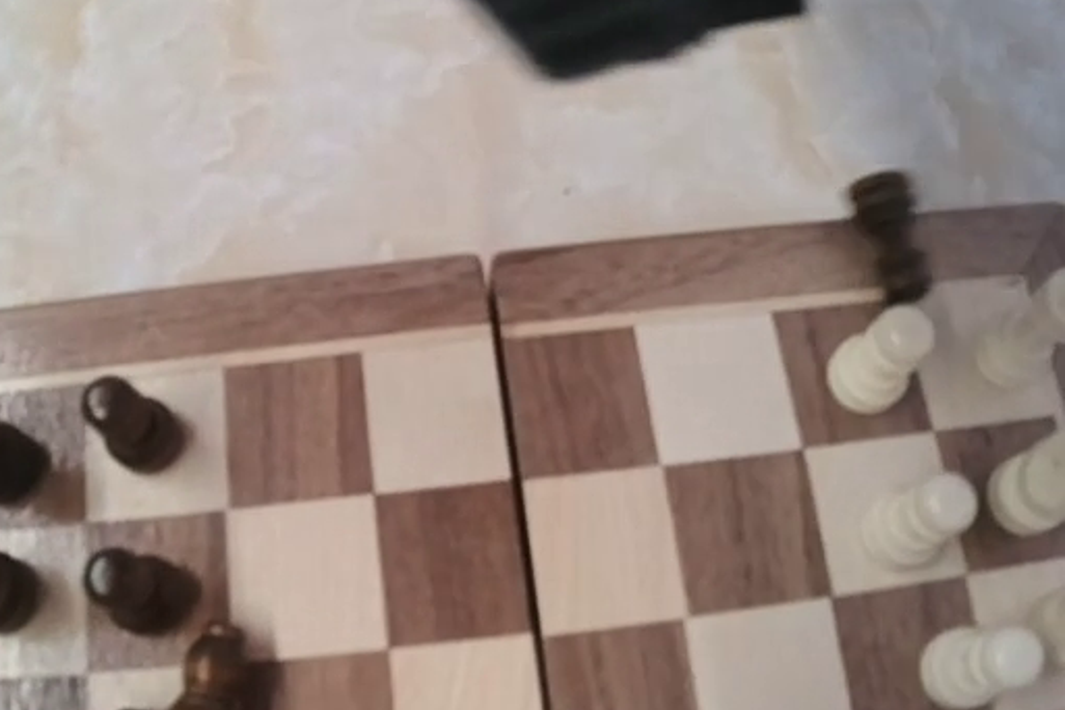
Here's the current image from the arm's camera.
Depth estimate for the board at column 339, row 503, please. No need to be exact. 21 cm
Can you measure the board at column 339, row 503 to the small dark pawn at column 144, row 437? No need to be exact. 4 cm
